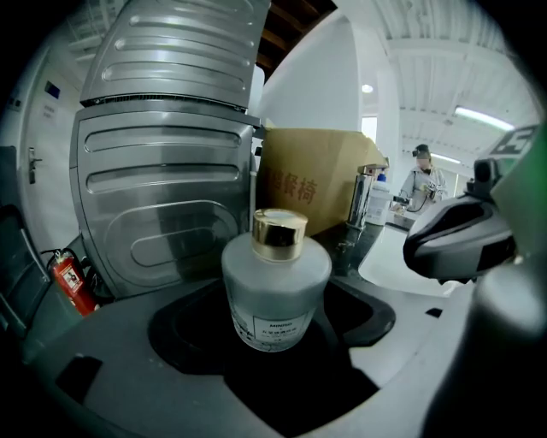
Of the two, the spot at pixel (x=326, y=205) and the ribbed grey metal panel @ (x=163, y=214), the farther is the spot at pixel (x=326, y=205).
In this image, the depth of the brown cardboard box @ (x=316, y=189) is roughly 43.7 centimetres.
The estimated depth of the gold cap @ (x=279, y=236) from the camera is 5.7 centimetres.
The direct distance between the ribbed grey metal panel @ (x=163, y=214) and the brown cardboard box @ (x=316, y=189) works out to 46.9 centimetres.
Comparing the spot at pixel (x=344, y=241) with the spot at pixel (x=384, y=183), the object at greater depth is the spot at pixel (x=384, y=183).
Measured from the camera, the spot at pixel (x=342, y=213) is 40.4 centimetres away.
Looking through the camera, the spot at pixel (x=359, y=169) is about 30.1 centimetres away.
Along the camera's viewing axis, the spot at pixel (x=229, y=168) is 34.8 centimetres out.
